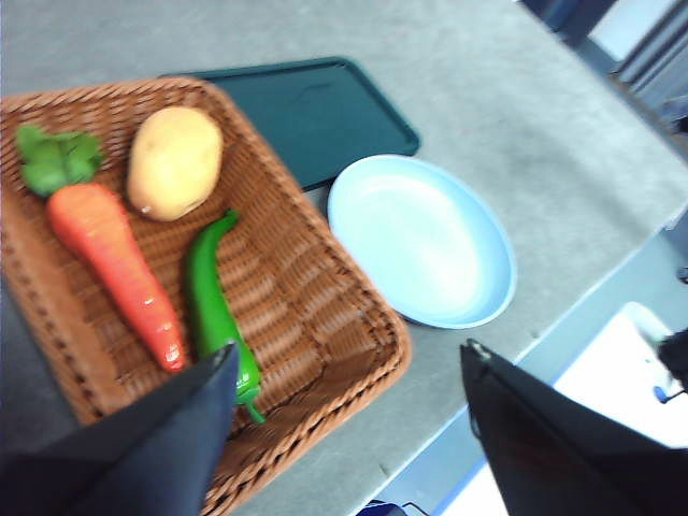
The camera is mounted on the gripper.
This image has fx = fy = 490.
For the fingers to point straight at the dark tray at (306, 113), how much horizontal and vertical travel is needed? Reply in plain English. For a straight-on approach to the dark tray, shift the end effector 49 millimeters left and 34 millimeters up.
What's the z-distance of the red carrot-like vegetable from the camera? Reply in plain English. From the viewpoint of this photo, the red carrot-like vegetable is 300 millimeters away.
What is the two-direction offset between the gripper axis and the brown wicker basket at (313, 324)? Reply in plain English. The alignment correction needed for the brown wicker basket at (313, 324) in the gripper's own frame is 29 millimeters left and 101 millimeters down.
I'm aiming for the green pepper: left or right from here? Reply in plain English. The green pepper is positioned to the gripper's left.
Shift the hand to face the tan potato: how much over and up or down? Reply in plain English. Centering the claw on the tan potato means moving it 121 millimeters left and 17 millimeters up.
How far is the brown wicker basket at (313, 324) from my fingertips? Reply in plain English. The distance separating the brown wicker basket from the fingertips is 233 millimeters.
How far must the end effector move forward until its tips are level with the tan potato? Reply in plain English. Ignoring sideways offset, the tan potato is ahead of the fingertips along the tool axis by 221 millimeters.
